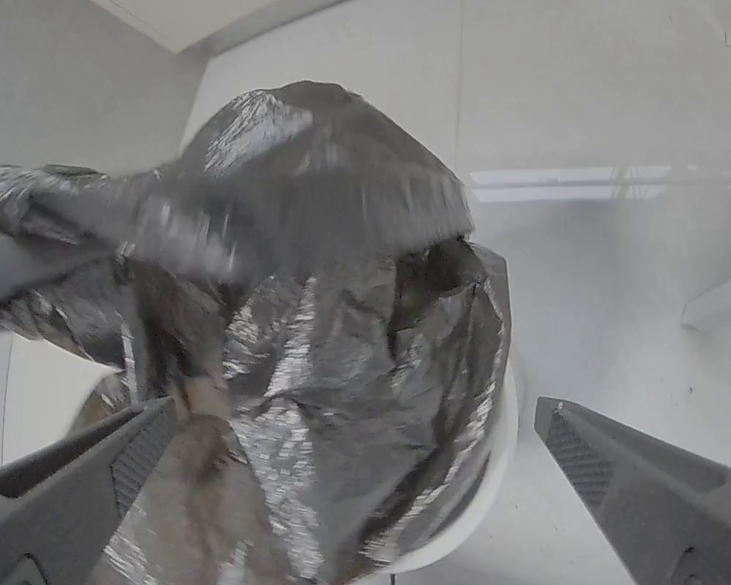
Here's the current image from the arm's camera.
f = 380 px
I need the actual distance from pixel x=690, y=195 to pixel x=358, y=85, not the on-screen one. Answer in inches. Estimated: 21.5in.
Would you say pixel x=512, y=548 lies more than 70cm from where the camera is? no
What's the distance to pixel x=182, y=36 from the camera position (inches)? 29.4in from the camera.
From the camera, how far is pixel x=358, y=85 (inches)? 24.2in or so.
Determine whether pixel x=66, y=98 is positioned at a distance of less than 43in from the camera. yes
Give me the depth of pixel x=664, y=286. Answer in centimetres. It's 36.3cm away.
